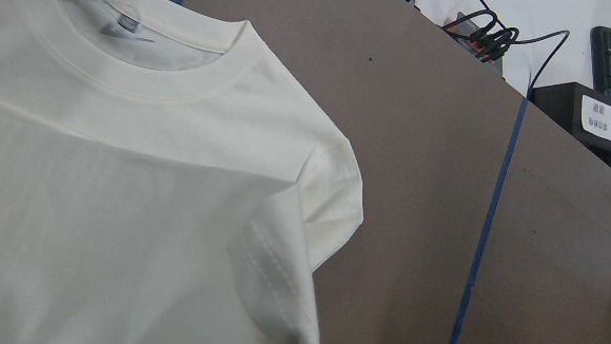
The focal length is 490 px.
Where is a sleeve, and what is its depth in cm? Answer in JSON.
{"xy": [329, 180], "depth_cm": 43.9}
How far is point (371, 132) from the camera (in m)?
0.468
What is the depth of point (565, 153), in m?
0.606
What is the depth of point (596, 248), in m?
0.620
